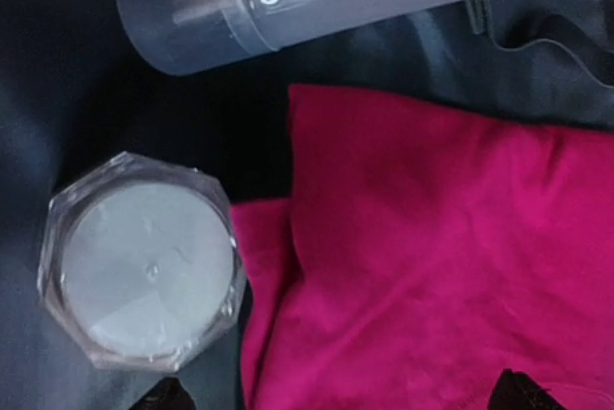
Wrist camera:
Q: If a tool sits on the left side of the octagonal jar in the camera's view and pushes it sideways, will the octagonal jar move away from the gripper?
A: no
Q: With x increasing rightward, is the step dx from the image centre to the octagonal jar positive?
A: no
